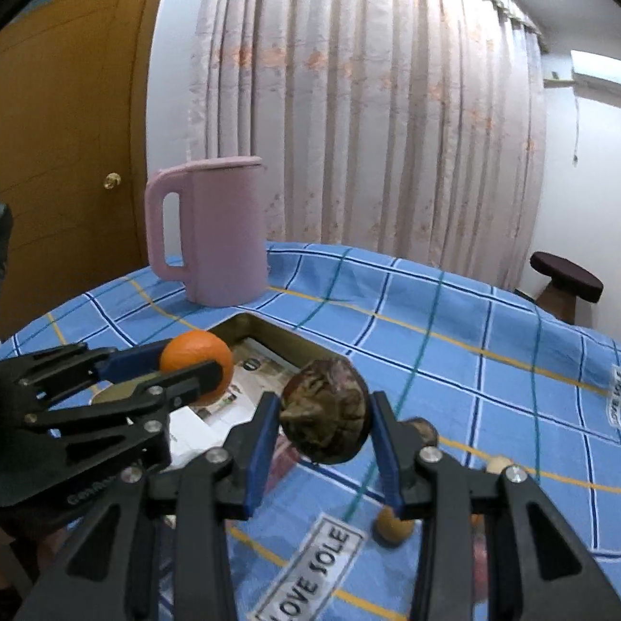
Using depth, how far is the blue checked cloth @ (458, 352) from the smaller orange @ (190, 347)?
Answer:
31 centimeters.
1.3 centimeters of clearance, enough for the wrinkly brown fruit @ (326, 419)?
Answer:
No.
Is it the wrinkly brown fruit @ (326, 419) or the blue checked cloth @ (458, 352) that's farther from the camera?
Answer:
The blue checked cloth.
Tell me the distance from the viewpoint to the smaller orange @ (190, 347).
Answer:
16 centimeters.
